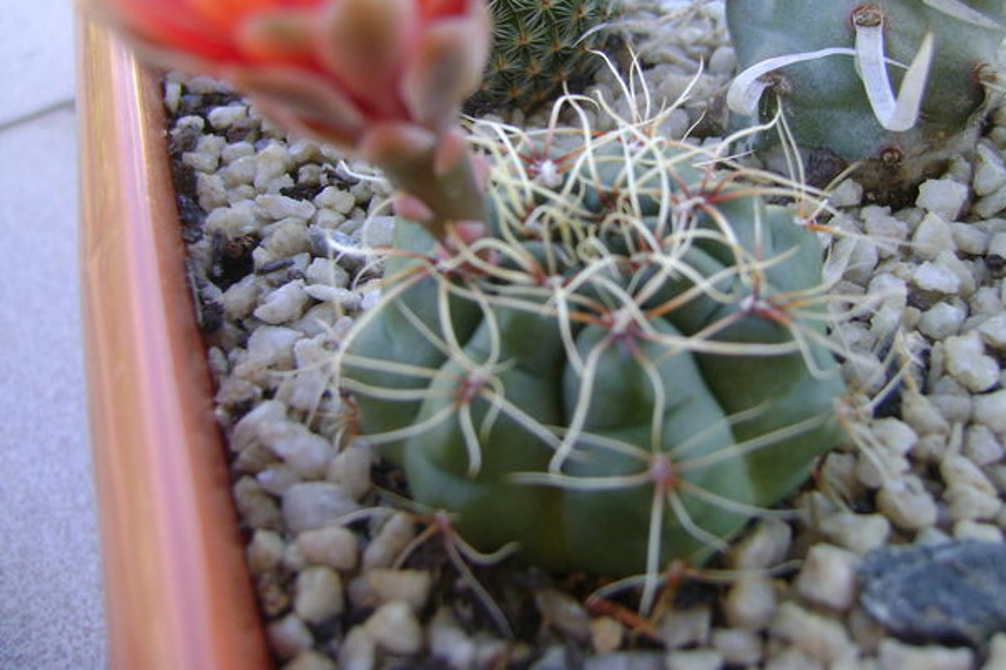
The cactus crown @ x=606, y=353 is approximately 5.3 centimeters in width.
distance from the gray stone @ x=950, y=591 to the cactus crown @ x=606, y=353 is roughly 4.7 centimeters
In camera coordinates, the gray stone @ x=950, y=591 has a depth of 17.9 centimeters.
The depth of the cactus crown @ x=606, y=353 is 17.2 centimeters.
